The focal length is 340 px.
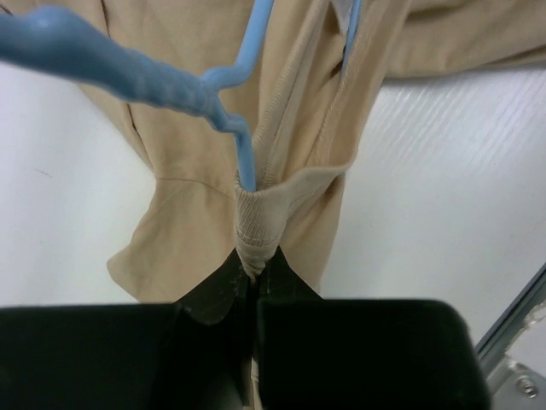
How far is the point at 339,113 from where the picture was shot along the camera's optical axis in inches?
6.96

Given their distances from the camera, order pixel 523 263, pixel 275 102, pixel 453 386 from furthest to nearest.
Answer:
pixel 523 263 → pixel 275 102 → pixel 453 386

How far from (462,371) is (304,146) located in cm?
15.4

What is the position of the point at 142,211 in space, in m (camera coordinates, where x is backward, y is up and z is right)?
(-0.255, -0.005, -0.103)

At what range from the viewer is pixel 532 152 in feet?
0.665

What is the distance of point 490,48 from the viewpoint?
7.33 inches

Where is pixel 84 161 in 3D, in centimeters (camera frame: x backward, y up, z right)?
(-25.7, 3.4, -14.9)

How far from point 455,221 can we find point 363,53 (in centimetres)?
12.3

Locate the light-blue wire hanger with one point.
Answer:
(246, 149)

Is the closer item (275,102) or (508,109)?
(275,102)

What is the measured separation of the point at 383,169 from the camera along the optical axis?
0.219m

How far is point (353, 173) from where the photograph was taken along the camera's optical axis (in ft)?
0.732

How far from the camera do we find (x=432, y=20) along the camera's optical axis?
7.31 inches

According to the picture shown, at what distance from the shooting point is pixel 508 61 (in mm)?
194

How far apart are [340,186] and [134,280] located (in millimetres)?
155

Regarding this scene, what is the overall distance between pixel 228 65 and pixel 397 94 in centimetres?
11.0

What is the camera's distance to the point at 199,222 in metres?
0.220
